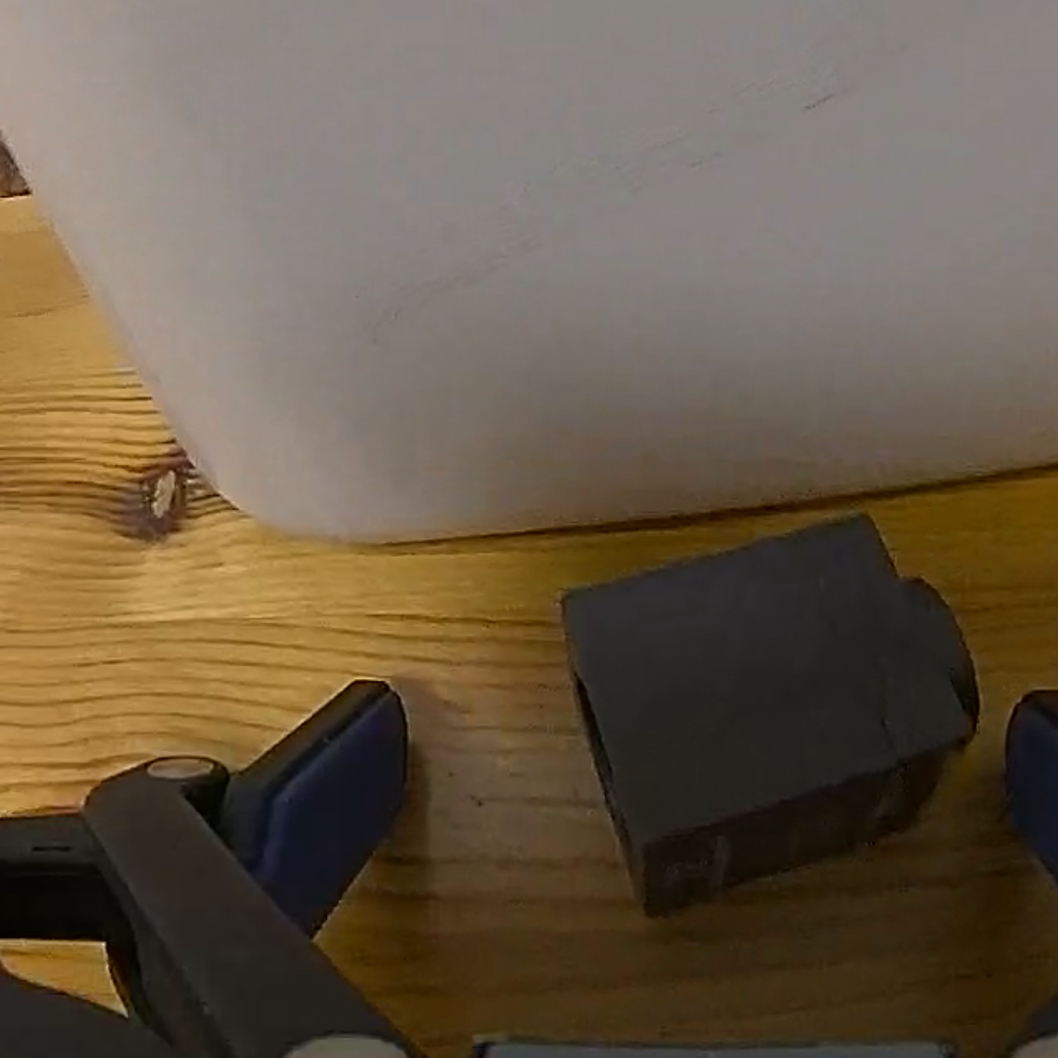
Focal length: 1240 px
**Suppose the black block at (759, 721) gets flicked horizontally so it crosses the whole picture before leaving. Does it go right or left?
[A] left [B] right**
A

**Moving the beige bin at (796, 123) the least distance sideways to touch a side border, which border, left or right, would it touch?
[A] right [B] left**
A

